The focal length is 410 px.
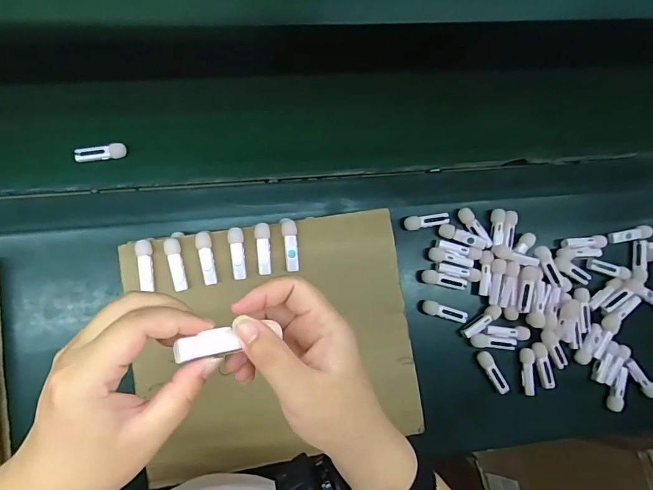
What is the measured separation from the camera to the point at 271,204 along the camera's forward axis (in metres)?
0.582

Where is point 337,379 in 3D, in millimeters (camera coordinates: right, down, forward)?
(5, 76, 236)

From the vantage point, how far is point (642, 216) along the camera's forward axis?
2.312 feet

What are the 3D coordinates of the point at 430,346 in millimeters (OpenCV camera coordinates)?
(147, 147, 615)

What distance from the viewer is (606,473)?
763mm

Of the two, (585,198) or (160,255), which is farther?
(585,198)

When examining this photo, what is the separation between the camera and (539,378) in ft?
2.066

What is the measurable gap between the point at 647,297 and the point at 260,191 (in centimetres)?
61.1

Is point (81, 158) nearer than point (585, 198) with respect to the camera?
Yes

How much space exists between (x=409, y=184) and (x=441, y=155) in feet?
0.308

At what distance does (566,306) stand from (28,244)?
0.745 meters

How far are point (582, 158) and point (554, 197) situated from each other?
0.096 m

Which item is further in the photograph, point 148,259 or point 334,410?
point 148,259

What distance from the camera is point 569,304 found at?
0.637 metres

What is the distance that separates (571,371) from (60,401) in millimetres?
671

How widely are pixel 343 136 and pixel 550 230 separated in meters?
0.341

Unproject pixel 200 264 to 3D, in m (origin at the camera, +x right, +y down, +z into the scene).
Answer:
(-0.156, 0.024, 0.501)

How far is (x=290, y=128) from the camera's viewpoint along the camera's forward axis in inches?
23.89

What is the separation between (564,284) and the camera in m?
0.641

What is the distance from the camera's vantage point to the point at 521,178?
2.183 ft

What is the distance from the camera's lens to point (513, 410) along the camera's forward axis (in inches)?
24.67

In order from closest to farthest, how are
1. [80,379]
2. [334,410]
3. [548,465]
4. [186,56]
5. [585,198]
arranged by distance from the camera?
1. [80,379]
2. [334,410]
3. [186,56]
4. [585,198]
5. [548,465]

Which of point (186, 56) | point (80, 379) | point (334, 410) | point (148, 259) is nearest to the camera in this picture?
point (80, 379)
